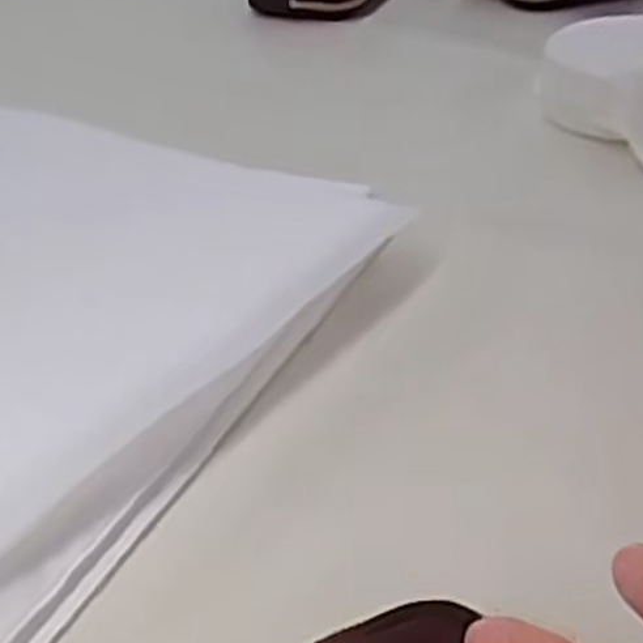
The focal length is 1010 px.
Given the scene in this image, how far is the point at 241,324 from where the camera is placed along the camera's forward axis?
57.9cm

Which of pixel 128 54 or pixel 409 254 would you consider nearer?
pixel 409 254

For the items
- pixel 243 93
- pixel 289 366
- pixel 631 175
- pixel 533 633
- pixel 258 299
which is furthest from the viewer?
pixel 243 93

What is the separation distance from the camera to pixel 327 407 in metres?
0.35

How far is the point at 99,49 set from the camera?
3.354ft

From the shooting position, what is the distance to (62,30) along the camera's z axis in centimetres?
100.8

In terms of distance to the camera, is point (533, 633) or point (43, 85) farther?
point (43, 85)

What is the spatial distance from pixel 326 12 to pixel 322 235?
276 mm

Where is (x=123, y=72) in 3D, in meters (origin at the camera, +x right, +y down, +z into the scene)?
(-0.204, -0.256, 1.039)

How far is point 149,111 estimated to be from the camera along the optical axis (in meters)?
1.08

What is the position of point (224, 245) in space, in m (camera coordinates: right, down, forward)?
(-0.051, -0.040, 0.533)

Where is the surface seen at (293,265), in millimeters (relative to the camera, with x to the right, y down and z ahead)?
(-15, -29, 521)

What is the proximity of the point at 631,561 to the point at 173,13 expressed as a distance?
31.01 inches

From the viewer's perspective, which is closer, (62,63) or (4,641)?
(4,641)

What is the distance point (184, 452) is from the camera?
1.051 feet

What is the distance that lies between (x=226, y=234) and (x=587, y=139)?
191 millimetres

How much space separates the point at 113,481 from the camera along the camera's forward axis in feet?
0.99

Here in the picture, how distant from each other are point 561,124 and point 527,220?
0.10 metres

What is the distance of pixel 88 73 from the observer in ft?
3.51

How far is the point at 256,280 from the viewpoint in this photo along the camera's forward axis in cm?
54.2

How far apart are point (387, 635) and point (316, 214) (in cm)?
27.3

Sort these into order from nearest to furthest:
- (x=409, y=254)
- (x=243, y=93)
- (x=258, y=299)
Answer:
(x=409, y=254) → (x=258, y=299) → (x=243, y=93)

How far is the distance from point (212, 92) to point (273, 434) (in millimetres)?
731
